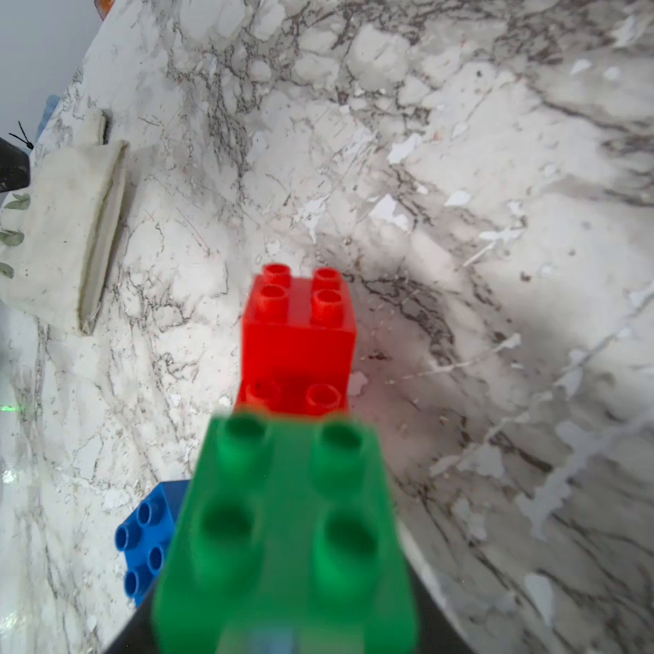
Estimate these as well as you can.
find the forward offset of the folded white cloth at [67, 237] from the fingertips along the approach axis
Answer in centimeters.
23.0
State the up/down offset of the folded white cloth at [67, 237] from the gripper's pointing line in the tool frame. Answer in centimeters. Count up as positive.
1.5
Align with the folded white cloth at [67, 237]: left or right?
left
